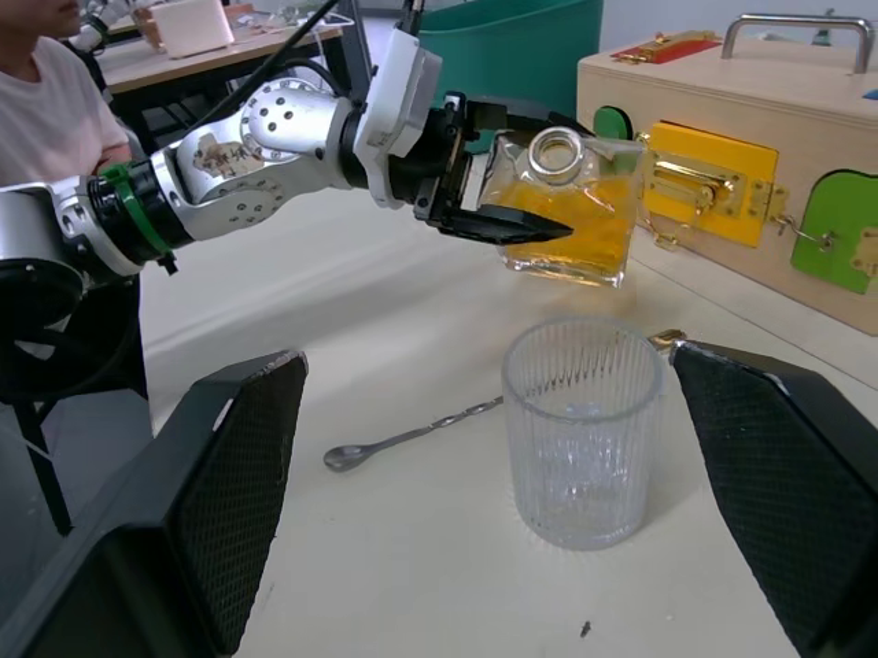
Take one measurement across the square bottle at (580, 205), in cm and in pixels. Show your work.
Physical size ≈ 9.3 cm
Edges: (481, 186), (635, 217)
Size in the image = √((635 - 481)² + (217 - 186)²) = 157 px
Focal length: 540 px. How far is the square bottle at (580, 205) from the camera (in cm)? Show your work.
Distance = focal length · physical size / size in the image = 540 · 9.3 / 157 = 32.0 cm
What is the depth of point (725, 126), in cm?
37.6
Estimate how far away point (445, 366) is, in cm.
37.7
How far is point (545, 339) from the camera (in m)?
0.25
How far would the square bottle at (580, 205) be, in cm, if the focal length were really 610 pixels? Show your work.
Distance = focal length · physical size / size in the image = 610 · 9.3 / 157 = 36.1 cm
